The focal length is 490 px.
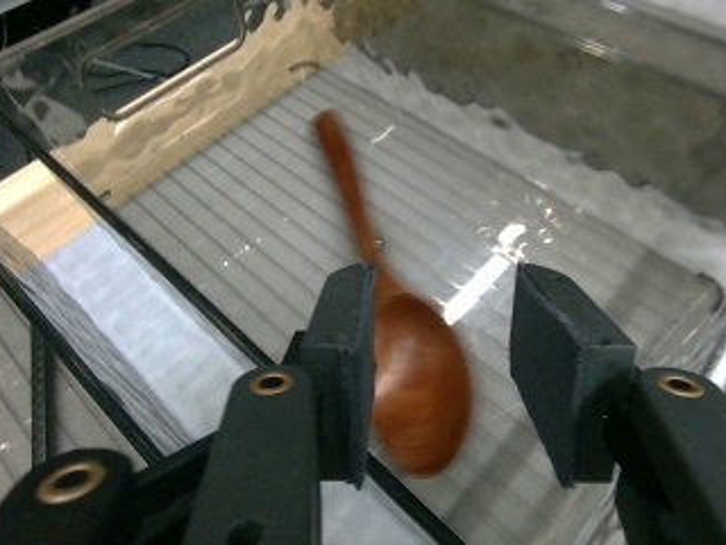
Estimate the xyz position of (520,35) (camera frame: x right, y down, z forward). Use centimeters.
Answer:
(6.1, -9.2, 18.6)

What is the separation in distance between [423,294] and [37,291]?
0.134 meters

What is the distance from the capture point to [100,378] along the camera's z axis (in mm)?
126

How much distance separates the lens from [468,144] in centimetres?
24.6

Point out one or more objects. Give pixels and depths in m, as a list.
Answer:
- wooden spoon [404, 346]: 0.176 m

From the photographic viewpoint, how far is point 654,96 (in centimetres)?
16.3

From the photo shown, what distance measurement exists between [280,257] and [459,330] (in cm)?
8.7

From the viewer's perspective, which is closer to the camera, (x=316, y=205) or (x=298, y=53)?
(x=316, y=205)

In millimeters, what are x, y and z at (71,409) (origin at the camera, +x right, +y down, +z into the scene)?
(-110, 52, 194)

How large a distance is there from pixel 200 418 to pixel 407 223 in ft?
0.383

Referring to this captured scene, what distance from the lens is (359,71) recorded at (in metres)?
0.277

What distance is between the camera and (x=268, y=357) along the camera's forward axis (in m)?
0.199

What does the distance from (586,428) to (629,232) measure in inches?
6.35

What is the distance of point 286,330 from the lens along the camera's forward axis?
205 mm

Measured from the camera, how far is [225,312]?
0.702ft

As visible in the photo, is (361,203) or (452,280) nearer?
(452,280)

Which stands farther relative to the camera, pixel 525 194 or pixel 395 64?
pixel 395 64

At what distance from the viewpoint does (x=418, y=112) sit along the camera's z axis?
25.9 centimetres
